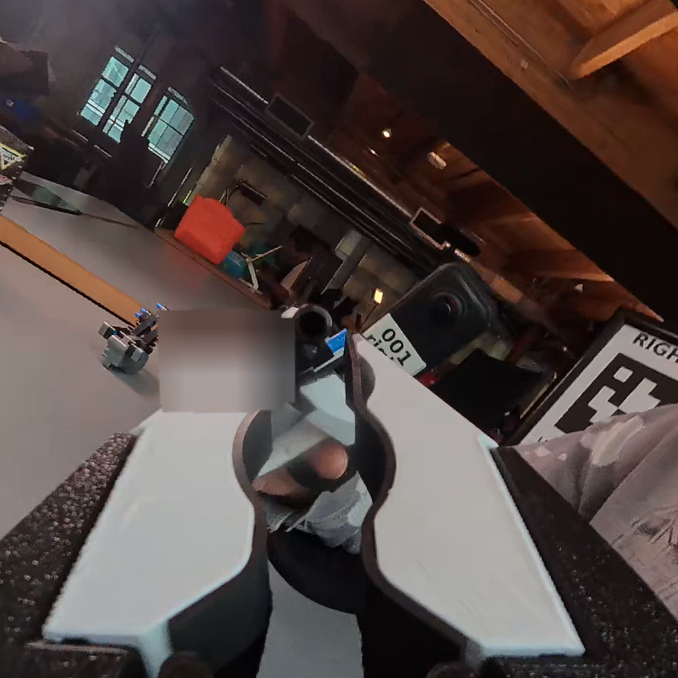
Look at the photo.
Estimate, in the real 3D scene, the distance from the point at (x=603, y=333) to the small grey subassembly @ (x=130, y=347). 0.72 metres
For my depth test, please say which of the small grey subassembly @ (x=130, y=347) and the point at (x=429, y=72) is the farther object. the point at (x=429, y=72)
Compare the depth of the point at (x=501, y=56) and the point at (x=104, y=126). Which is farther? the point at (x=104, y=126)
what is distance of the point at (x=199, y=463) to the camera 0.09 metres
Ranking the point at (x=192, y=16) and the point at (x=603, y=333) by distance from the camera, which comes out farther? the point at (x=192, y=16)
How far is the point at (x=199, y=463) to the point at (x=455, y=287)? 0.23 metres
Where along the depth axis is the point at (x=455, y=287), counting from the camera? 0.30 metres
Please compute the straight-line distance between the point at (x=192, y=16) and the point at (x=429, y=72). 2.23 metres
